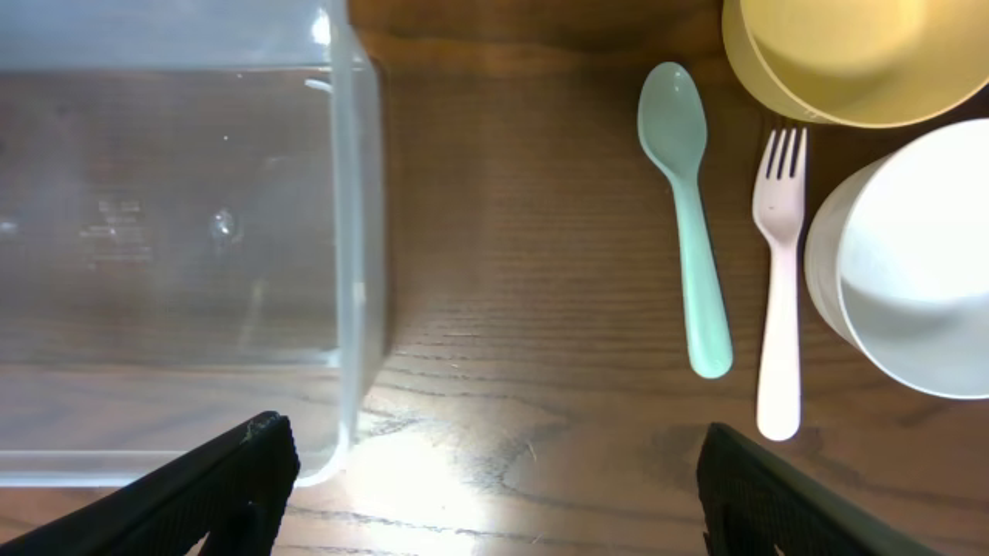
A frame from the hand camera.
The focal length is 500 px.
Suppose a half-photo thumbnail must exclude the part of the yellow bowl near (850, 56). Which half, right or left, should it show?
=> Left.
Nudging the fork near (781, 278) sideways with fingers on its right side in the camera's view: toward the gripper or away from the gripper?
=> Toward the gripper.
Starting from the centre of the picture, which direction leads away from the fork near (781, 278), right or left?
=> Left.
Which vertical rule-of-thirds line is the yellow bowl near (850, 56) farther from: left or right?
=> Left.
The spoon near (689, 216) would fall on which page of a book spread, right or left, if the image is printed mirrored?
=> Left.
